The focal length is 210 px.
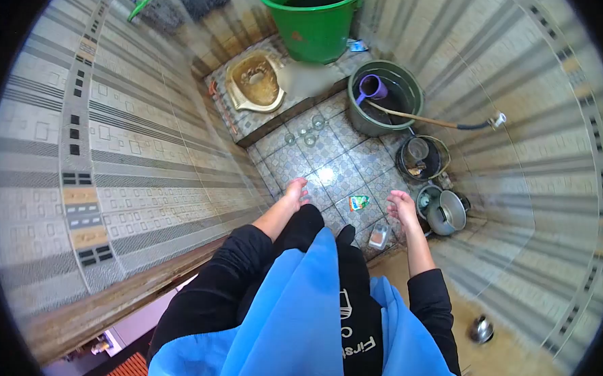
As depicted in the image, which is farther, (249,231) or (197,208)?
(197,208)

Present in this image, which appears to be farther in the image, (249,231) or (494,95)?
(494,95)

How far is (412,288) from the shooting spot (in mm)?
378

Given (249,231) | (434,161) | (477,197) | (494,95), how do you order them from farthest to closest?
1. (434,161)
2. (477,197)
3. (494,95)
4. (249,231)

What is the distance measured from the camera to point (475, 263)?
661 mm

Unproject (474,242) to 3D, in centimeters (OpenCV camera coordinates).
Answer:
(92.3, 29.0, 79.9)

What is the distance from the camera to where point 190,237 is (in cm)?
44.3

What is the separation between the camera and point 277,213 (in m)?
0.48

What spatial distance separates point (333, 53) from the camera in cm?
107.6

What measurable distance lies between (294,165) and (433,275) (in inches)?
45.39

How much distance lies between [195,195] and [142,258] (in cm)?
31.0

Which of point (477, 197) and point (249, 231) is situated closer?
point (249, 231)

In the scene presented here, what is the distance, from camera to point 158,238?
1.116 ft

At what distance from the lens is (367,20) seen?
884 mm

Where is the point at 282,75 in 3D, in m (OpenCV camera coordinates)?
(-0.129, -0.737, 1.216)

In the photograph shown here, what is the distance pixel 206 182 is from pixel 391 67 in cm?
114.1

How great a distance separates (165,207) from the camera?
415mm

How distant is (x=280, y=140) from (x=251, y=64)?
0.61m

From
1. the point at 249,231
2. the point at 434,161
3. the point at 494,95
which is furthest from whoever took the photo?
the point at 434,161

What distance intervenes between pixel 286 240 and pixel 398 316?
451 millimetres

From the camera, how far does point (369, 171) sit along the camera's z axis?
134.2cm

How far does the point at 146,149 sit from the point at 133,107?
0.15m

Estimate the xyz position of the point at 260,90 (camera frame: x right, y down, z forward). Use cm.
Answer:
(-28.2, -65.4, 128.0)
